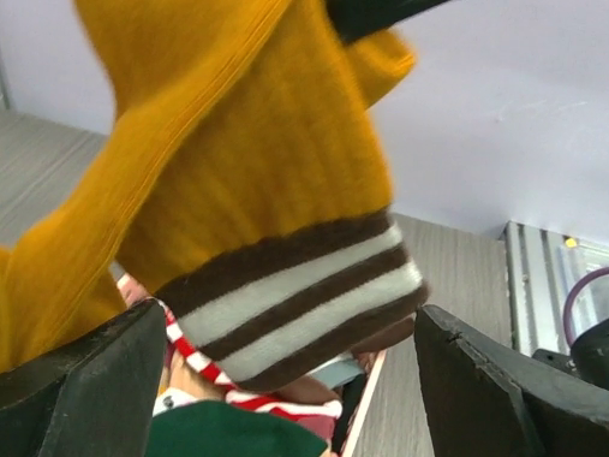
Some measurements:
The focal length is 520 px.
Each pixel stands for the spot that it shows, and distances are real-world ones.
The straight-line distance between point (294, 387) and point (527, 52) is 0.427 m.
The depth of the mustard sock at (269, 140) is 0.109 m.
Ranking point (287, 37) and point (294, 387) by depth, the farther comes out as point (294, 387).
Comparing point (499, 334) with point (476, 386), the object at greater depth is point (499, 334).
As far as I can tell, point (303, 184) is 0.116 m from the camera.
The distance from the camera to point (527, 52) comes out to 0.549 m.
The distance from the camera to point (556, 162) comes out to 0.613 m.
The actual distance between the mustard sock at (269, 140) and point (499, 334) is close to 0.488 m.
